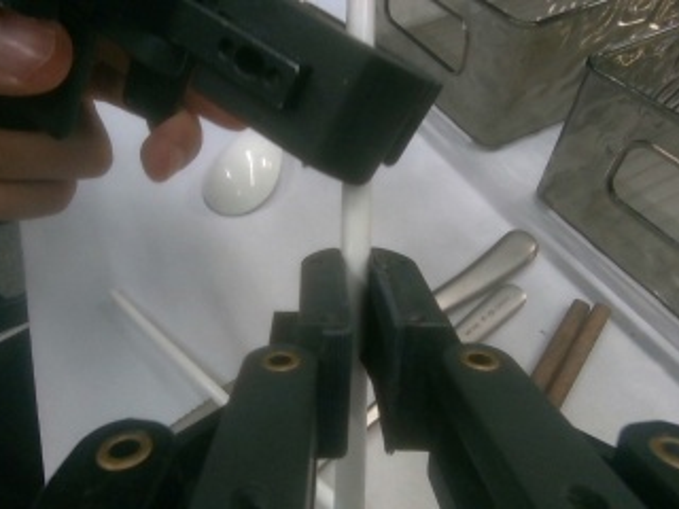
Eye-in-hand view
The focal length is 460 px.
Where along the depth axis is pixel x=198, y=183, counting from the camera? 27 cm.
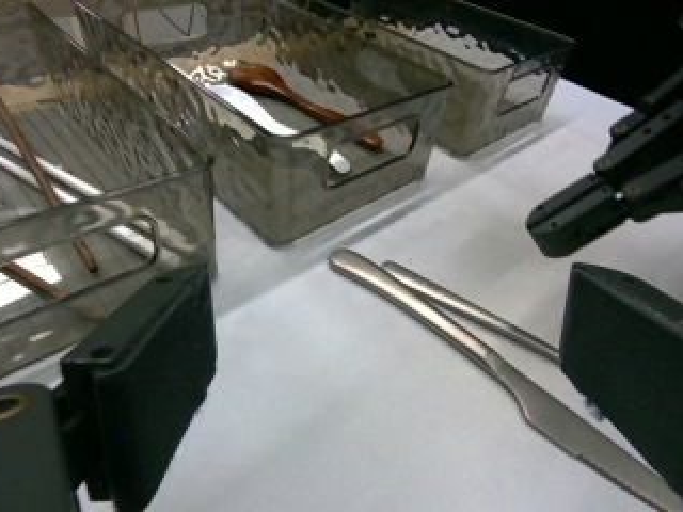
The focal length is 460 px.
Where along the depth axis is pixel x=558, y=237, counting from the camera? 22 cm.
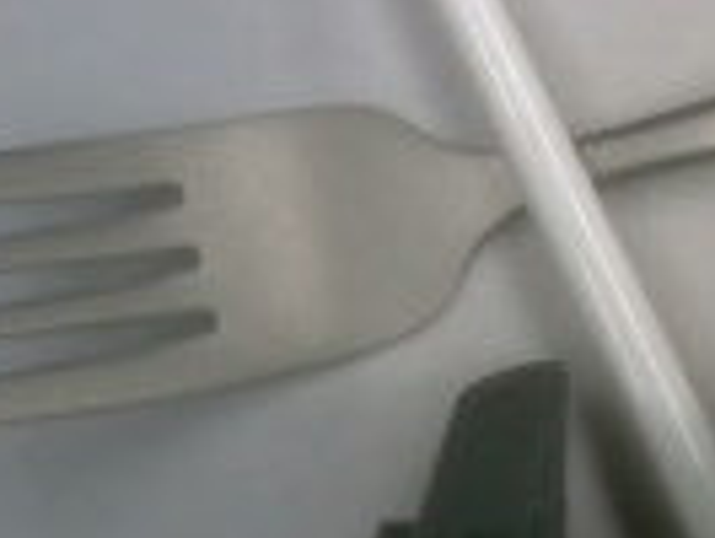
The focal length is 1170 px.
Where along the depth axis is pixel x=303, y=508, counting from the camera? 11 cm.
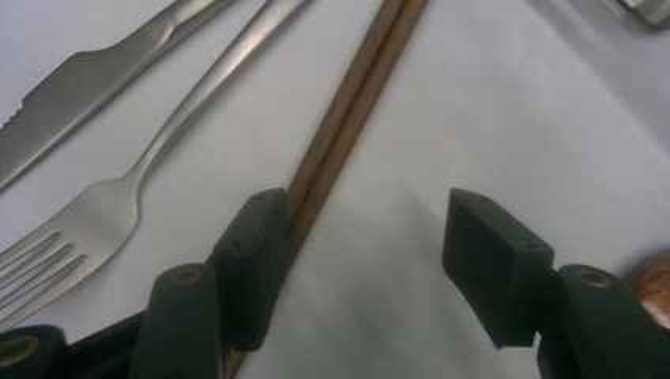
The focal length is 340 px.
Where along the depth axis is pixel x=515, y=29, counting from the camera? 13 cm.
